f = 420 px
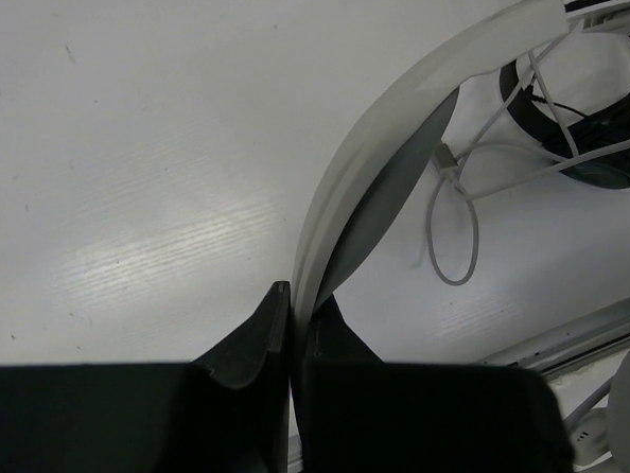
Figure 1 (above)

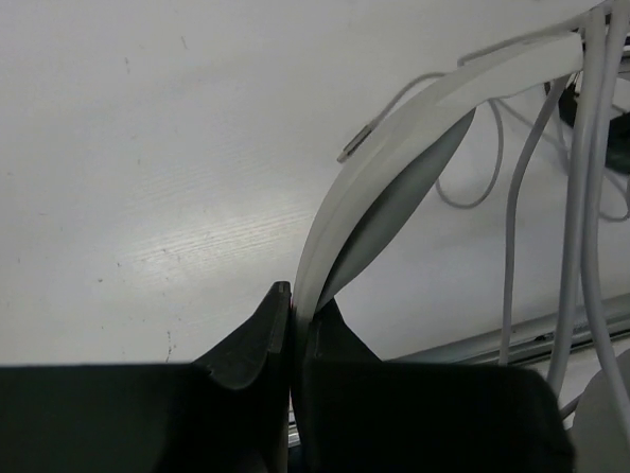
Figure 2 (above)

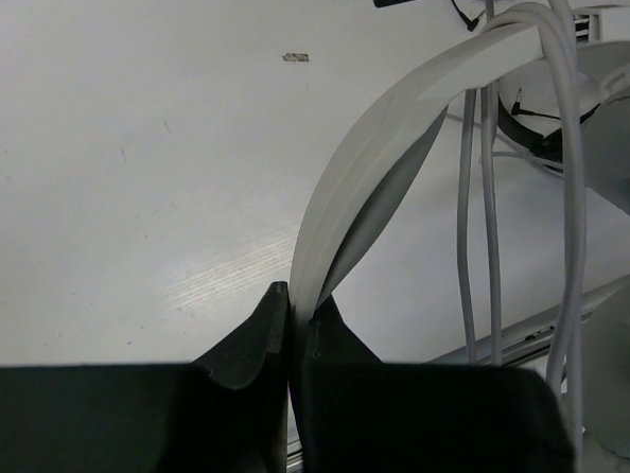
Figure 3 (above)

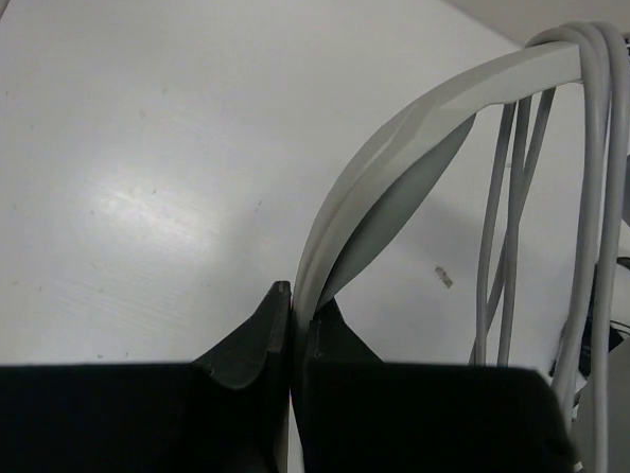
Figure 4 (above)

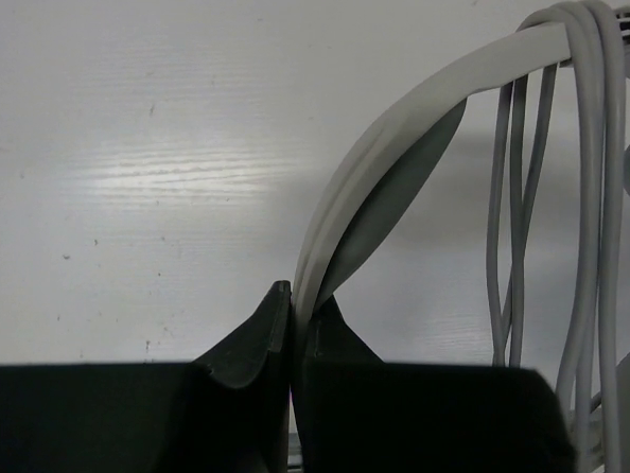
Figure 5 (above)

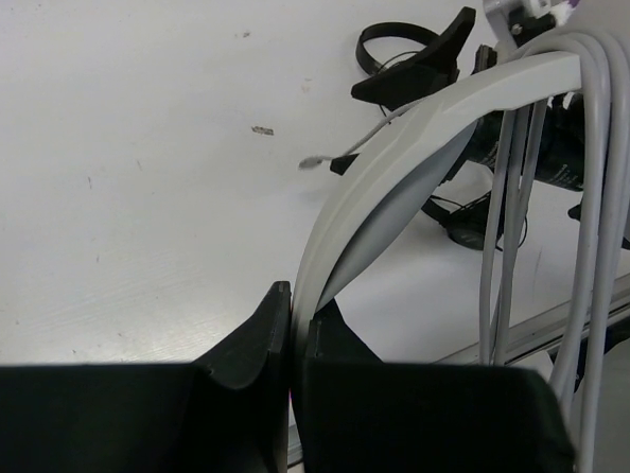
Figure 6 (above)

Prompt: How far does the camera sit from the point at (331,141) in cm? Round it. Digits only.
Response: 62

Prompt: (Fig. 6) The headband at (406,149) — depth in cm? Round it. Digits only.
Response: 10

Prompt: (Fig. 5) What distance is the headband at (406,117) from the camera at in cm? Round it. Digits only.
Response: 10

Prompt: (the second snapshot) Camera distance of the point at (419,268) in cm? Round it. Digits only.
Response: 43

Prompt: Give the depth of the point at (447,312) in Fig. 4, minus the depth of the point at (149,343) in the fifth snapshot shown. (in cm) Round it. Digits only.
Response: 17

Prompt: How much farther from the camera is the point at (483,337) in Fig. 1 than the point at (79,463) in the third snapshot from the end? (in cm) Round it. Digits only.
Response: 36

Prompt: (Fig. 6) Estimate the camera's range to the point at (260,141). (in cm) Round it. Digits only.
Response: 60

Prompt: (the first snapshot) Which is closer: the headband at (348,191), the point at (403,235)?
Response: headband at (348,191)

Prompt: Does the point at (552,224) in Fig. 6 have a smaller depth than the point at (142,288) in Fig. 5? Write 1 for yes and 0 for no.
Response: 0

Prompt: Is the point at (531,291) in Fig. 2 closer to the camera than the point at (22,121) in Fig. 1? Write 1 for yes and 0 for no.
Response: 0

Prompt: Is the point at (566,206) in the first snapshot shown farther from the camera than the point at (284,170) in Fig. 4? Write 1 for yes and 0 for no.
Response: 0

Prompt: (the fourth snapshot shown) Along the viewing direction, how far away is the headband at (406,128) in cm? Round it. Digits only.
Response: 10

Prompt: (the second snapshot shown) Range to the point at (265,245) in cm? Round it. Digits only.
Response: 44

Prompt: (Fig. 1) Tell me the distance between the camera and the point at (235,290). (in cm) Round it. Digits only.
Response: 37

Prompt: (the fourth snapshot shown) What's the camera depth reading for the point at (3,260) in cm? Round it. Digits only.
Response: 42

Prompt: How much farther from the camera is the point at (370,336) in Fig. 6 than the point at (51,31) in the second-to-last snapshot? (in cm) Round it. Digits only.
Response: 24

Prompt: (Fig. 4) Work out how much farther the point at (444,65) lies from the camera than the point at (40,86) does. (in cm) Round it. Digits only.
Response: 9

